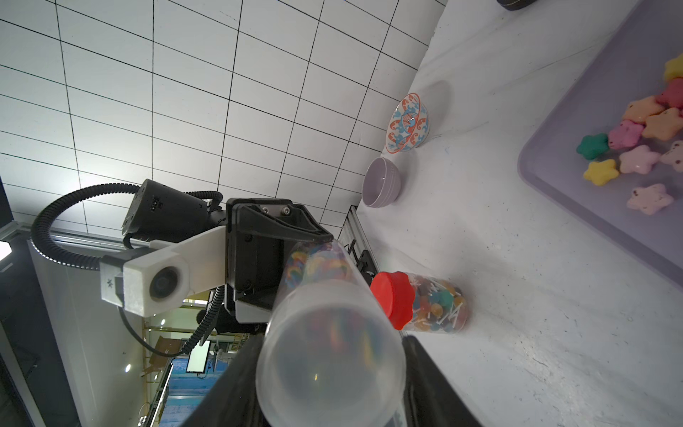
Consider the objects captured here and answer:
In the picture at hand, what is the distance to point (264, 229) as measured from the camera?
0.194m

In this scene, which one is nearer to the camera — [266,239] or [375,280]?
[266,239]

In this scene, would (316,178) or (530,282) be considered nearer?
(530,282)

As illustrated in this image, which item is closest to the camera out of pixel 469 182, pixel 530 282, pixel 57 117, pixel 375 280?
pixel 530 282

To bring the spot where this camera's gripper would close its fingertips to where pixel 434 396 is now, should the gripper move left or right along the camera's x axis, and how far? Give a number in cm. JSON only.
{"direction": "right", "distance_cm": 2.9}

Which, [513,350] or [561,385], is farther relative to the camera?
[513,350]

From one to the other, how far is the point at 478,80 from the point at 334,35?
35.6 cm

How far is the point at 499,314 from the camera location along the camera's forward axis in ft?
0.993

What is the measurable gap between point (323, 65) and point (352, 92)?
100 mm

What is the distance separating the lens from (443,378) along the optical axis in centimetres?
7.2

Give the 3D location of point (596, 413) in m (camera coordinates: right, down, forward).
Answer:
(0.233, 0.164, 0.210)

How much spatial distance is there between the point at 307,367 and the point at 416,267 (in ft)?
1.416

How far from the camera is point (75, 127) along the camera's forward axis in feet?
1.906

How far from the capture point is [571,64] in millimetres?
283

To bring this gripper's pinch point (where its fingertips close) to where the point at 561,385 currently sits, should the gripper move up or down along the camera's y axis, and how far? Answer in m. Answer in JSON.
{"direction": "down", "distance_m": 0.107}

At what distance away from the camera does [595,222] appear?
0.758 ft

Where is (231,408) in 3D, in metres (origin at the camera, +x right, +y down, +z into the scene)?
(-0.025, 0.046, 0.061)

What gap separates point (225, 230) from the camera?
0.221 m

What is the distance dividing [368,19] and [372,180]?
0.362m

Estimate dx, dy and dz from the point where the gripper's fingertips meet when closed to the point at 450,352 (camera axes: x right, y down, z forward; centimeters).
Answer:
(17.8, 14.4, 26.3)

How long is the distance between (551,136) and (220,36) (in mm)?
649

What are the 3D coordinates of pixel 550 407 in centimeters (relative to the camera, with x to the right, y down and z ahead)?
(22.0, 18.2, 23.9)

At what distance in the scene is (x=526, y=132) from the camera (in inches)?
12.48

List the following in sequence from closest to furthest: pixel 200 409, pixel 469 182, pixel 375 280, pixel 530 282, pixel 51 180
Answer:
pixel 200 409 → pixel 530 282 → pixel 375 280 → pixel 469 182 → pixel 51 180

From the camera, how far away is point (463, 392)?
327 millimetres

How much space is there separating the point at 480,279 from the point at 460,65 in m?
0.380

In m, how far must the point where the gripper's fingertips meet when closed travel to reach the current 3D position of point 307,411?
0.024
